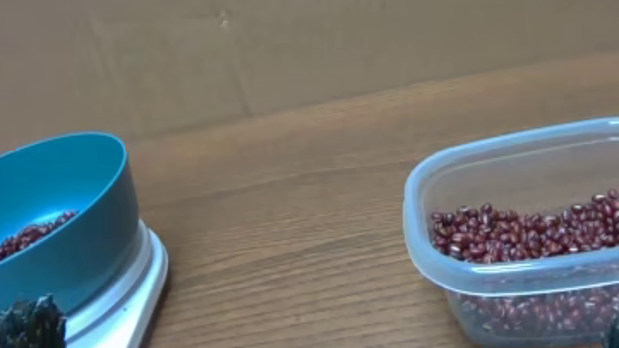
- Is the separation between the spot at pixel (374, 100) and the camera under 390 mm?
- no
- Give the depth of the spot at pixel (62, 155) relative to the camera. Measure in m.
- 0.441 m
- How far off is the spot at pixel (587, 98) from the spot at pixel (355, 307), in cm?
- 30.2 cm
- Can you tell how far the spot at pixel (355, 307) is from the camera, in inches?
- 13.9 in
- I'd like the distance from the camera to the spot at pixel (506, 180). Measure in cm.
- 33.7 cm
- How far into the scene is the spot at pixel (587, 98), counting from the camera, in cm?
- 48.8 cm
